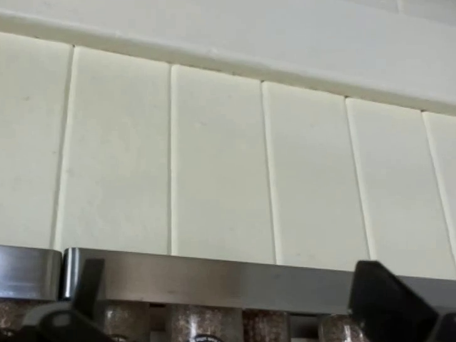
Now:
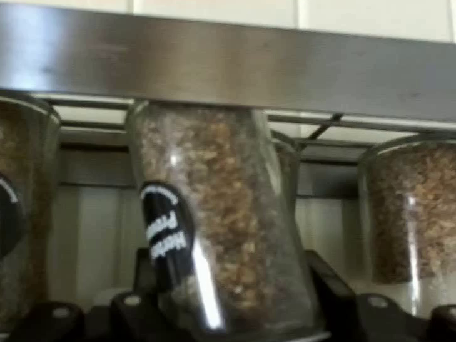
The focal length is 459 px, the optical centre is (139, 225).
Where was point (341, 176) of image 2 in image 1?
[305, 322]
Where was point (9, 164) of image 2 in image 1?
[131, 333]
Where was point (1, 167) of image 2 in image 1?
[127, 335]
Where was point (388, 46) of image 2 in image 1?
[335, 274]
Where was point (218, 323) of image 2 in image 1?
out of view
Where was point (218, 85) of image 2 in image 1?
[253, 297]
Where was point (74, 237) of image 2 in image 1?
out of view
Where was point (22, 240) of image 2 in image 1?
out of view
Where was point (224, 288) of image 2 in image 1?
out of view
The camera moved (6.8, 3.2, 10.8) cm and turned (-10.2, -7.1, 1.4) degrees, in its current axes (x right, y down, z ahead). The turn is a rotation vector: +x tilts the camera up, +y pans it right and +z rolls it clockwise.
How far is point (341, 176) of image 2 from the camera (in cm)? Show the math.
Match in image 1: (305, 322)
Lens distortion: small
Without the rotation = (305, 322) rotated by (10.2, 7.1, -1.4) degrees = (370, 237)
Parallax in y = 237 - 176 = 61 px
Pixels from centre = 237 - 225 = 12 px
Depth = (focal length * move down - pixels from centre * move ahead) / parallax = (459 * 3.2 - 12 * 10.8) / 61 = (1468.8 - 129.6) / 61 = 1339.2 / 61 = 22.0 cm
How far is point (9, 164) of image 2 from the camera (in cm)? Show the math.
Match in image 1: (131, 333)
Lens distortion: small
Without the rotation = (131, 333) rotated by (10.2, 7.1, -1.4) degrees = (189, 249)
Parallax in x = 189 - 9 = 180 px
Pixels from centre = 189 - 139 = 50 px
Depth = (focal length * move right - pixels from centre * move ahead) / parallax = (459 * 6.8 - 50 * 10.8) / 180 = (3121.2 - 540) / 180 = 2581.2 / 180 = 14.3 cm
